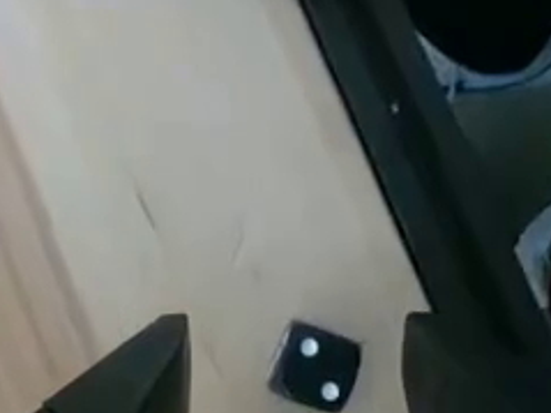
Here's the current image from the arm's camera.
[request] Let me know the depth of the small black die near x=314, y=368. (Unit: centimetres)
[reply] I'd estimate 14 centimetres.
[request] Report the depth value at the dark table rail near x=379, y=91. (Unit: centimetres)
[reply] Close to 15 centimetres.
